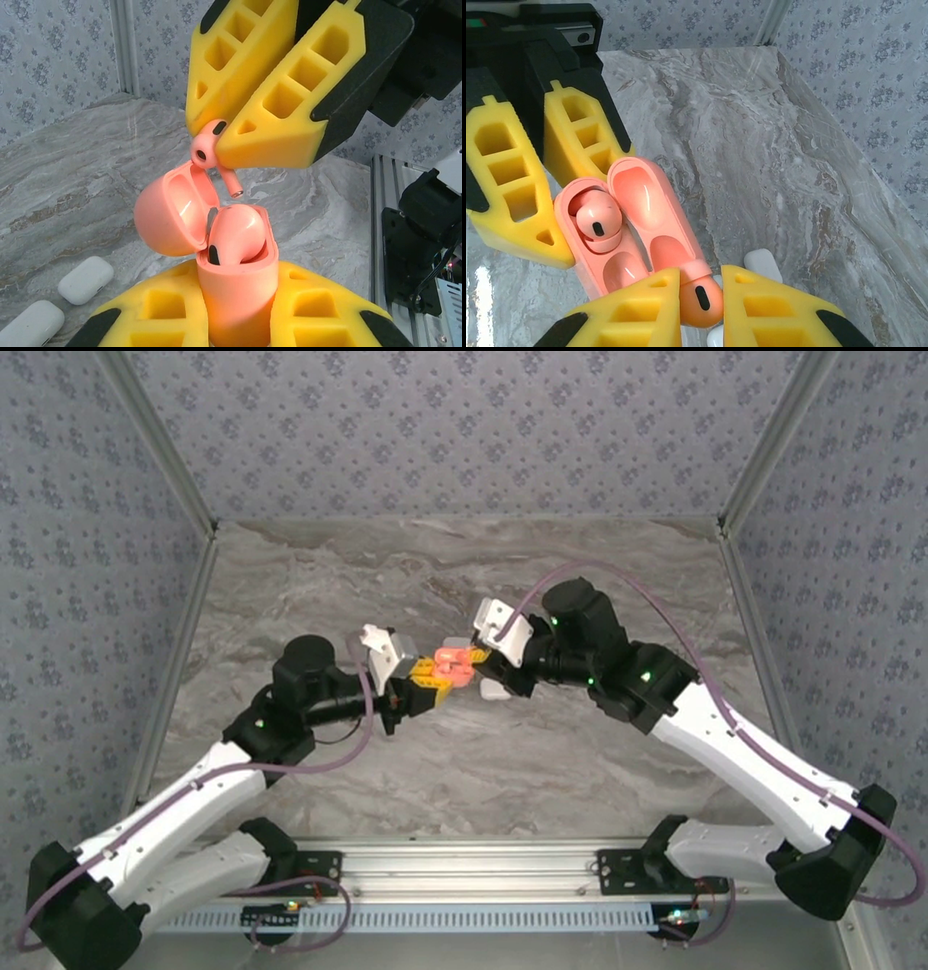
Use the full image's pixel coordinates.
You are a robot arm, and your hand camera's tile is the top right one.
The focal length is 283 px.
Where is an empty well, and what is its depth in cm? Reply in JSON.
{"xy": [621, 268], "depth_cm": 10.5}
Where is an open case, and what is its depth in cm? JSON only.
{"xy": [643, 210], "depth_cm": 10.4}
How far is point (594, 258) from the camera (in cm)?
10.0
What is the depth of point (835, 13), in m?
0.625
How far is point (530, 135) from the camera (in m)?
0.136
